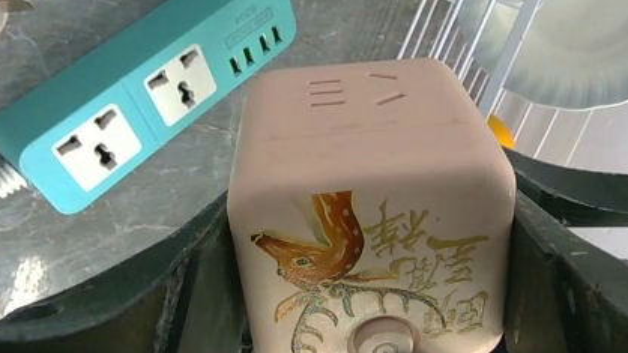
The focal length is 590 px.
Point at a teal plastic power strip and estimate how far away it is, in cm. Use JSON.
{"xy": [108, 111], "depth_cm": 26.9}
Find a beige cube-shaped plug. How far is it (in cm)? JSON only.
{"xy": [371, 194], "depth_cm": 11.0}
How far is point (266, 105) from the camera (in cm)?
13.2
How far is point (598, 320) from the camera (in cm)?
7.8
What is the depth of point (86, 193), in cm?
27.8
